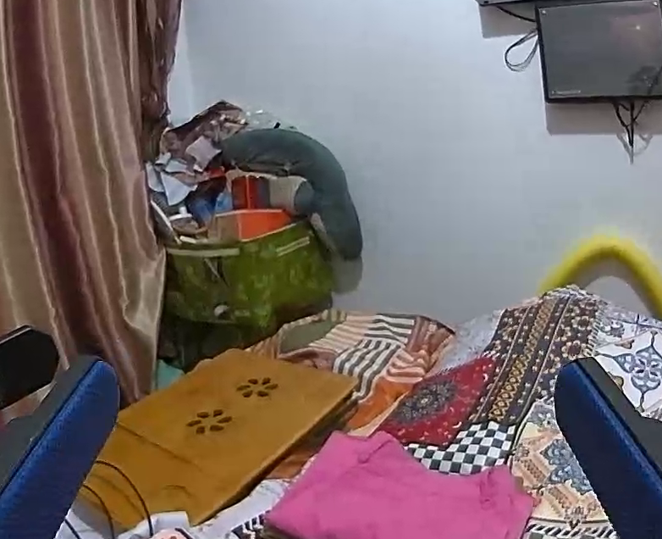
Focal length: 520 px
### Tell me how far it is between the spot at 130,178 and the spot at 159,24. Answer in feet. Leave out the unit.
2.4

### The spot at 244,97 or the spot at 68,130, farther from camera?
spot at 244,97

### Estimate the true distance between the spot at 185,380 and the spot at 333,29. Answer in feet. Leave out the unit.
4.4

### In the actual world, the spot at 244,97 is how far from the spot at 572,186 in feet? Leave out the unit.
4.4

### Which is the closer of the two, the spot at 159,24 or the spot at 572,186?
spot at 572,186

